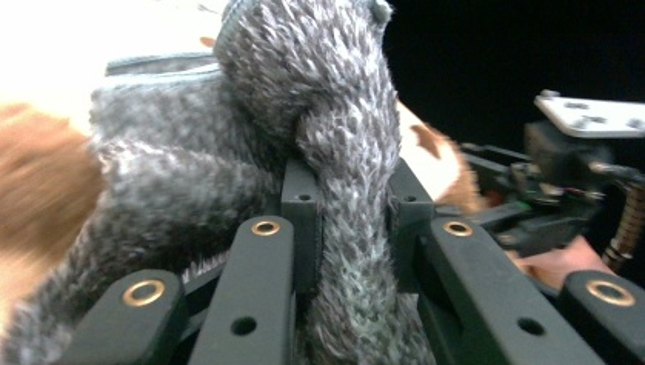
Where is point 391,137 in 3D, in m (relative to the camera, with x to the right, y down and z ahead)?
(0.019, -0.012, 0.091)

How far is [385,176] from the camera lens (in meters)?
0.089

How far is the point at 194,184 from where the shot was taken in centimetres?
9.3

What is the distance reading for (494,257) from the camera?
6.7 centimetres

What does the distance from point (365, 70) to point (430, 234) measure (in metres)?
0.045

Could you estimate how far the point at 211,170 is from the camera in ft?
0.317

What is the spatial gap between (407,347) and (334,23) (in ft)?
0.276

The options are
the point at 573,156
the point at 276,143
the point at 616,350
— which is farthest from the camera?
the point at 573,156

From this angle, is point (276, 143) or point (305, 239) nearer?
point (305, 239)

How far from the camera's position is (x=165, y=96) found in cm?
9.8

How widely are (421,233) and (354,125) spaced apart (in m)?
0.032

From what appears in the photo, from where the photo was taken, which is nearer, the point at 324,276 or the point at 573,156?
the point at 324,276

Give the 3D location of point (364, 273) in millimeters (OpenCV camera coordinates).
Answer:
(10, 22, 82)

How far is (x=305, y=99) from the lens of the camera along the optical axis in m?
0.090

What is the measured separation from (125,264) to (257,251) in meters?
0.048

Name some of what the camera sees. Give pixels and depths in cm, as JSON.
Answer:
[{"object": "grey knitted garment", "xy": [334, 153], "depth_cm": 8.6}]

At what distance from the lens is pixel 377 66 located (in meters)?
0.089

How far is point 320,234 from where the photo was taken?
86mm
